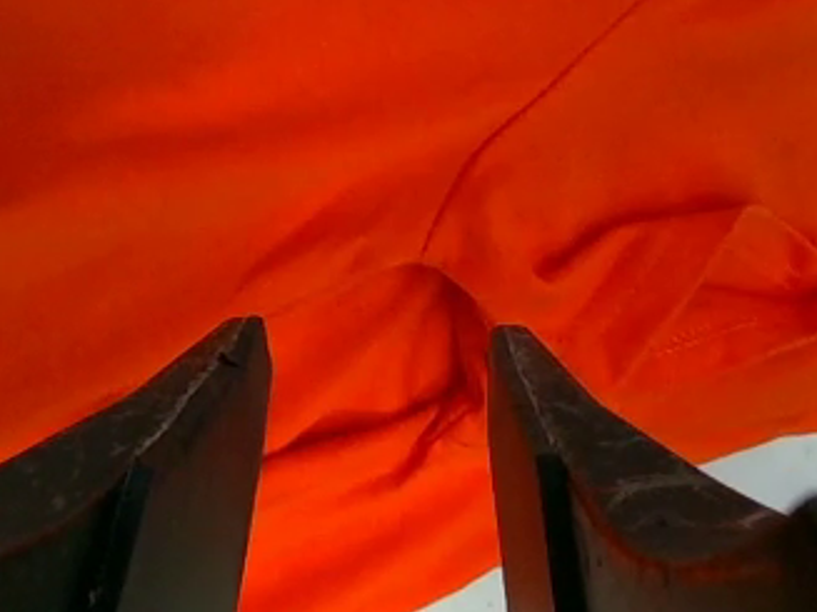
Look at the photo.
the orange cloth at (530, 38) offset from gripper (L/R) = 3 cm to the right
